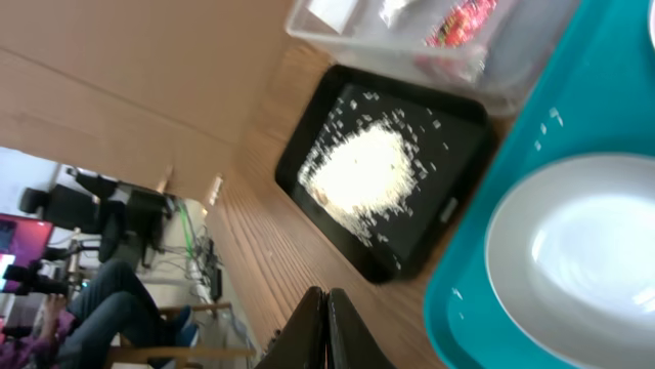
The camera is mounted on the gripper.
(1) What distance separates pixel (241, 190) from the camera?
Solution: 25.9 inches
(2) If you stretched a string from pixel (250, 227) straight to pixel (151, 284), how long would it be?
Solution: 130.4 inches
(3) From this vantage point, how far off is pixel (140, 327)?
Solution: 63.5 inches
